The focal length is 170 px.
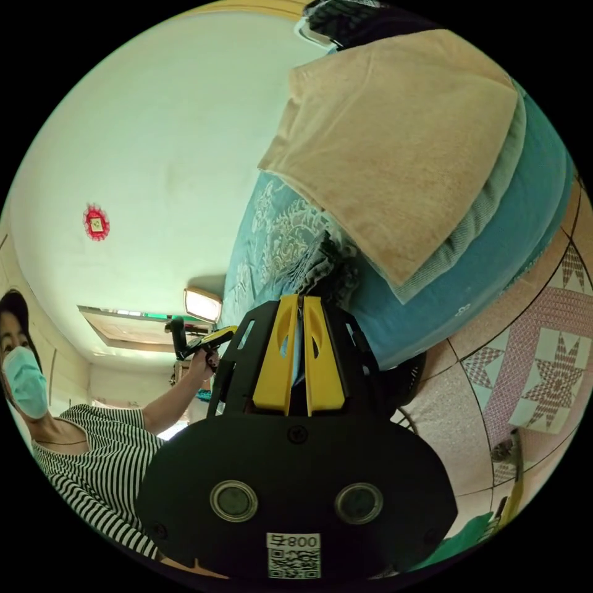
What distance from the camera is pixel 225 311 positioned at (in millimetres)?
1365

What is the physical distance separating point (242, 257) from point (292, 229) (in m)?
0.594

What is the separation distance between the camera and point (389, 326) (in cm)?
19.3

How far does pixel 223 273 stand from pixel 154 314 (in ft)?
3.593

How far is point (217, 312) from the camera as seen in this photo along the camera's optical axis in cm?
161.3

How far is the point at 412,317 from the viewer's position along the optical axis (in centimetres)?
17.5

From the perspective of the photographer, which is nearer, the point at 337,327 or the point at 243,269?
the point at 337,327

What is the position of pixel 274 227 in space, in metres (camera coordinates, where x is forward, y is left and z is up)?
(0.514, 0.067, 0.230)

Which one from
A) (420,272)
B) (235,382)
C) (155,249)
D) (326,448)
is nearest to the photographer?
(326,448)

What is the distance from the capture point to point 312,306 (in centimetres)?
10.7

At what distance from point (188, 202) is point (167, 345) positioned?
8.193 ft

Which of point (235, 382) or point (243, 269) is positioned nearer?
point (235, 382)

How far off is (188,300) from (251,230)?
1.118 m

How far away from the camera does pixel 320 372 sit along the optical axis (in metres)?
0.070

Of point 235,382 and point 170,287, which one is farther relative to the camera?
point 170,287

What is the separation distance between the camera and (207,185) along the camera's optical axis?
794mm

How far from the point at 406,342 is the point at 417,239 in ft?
0.574

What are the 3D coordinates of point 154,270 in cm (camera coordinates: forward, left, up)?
(116.3, 119.9, 24.9)

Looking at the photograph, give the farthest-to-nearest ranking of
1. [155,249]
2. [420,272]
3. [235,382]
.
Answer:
[155,249] → [420,272] → [235,382]

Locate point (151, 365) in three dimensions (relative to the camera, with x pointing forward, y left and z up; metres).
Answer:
(2.691, 2.986, -1.353)

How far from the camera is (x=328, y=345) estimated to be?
8.2 cm

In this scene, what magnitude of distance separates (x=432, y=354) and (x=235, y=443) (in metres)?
0.779

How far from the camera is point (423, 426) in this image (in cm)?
50.4
